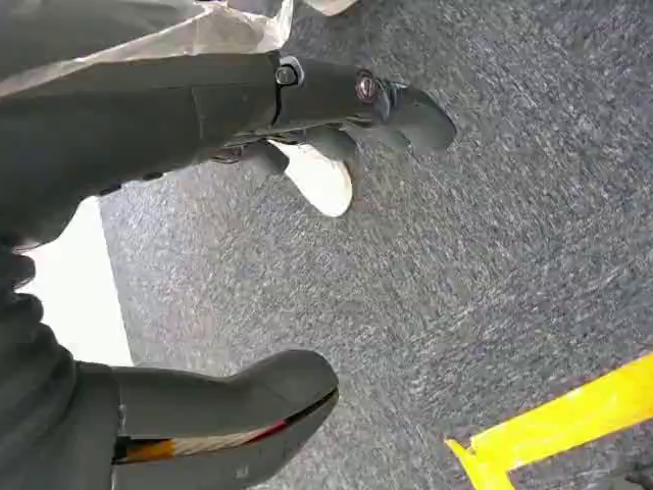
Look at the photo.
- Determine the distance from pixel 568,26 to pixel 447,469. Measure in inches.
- Roughly 26.9 in in a straight line.
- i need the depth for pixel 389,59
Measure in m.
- Its depth is about 0.810 m.
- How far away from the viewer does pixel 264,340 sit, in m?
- I'd say 1.040 m.
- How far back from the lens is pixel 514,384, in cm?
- Maybe 63.7 cm.
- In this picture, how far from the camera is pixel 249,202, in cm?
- 110.2 cm, roughly.
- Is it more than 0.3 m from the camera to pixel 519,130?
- Yes
